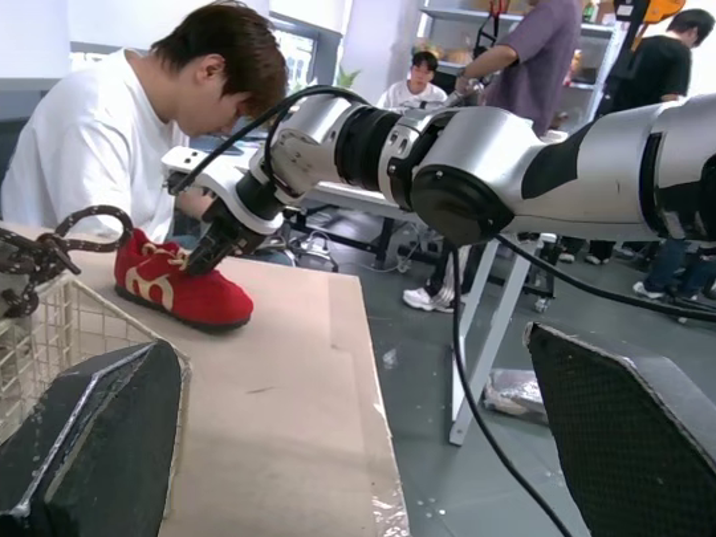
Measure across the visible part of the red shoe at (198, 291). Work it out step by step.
Physical span: about 14.5 cm
Edge pixels: (116, 257), (251, 313)
Span in pixels = sqrt((251 - 116)^2 + (313 - 257)^2) = 146 px
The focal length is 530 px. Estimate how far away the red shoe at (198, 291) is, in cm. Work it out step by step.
Depth = focal length * physical span / span in pixels = 530 * 14.5 / 146 = 52.6 cm
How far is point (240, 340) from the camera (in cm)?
49.2
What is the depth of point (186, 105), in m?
0.933
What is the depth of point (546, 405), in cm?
9.4
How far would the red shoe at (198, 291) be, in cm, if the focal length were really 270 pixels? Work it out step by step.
Depth = focal length * physical span / span in pixels = 270 * 14.5 / 146 = 26.8 cm
